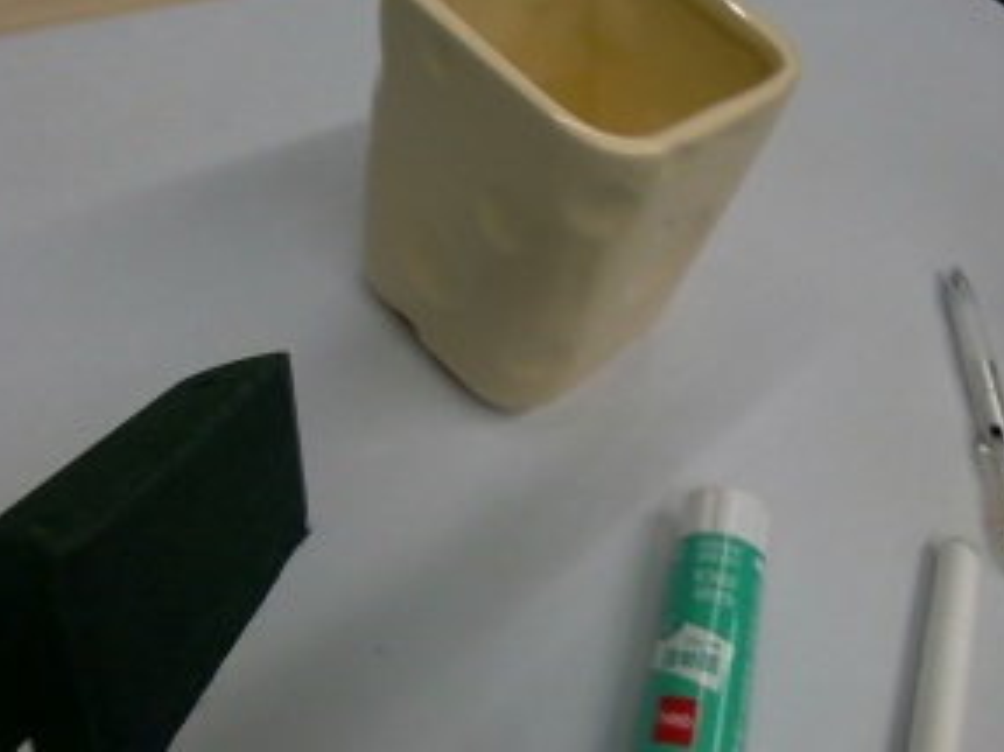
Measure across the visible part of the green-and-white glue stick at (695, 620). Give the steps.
Actual span ≈ 2.4 cm
Edges: (662, 617), (756, 628)
Apparent span = sqrt((756 - 662)^2 + (628 - 617)^2) = 95 px
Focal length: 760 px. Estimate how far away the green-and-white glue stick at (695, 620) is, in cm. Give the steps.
Distance = focal length * actual span / apparent span = 760 * 2.4 / 95 = 19.2 cm
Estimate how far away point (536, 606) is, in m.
0.205
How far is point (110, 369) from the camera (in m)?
0.209
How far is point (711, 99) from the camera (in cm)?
21.8
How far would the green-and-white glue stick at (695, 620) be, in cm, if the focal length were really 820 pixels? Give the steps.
Distance = focal length * actual span / apparent span = 820 * 2.4 / 95 = 20.7 cm
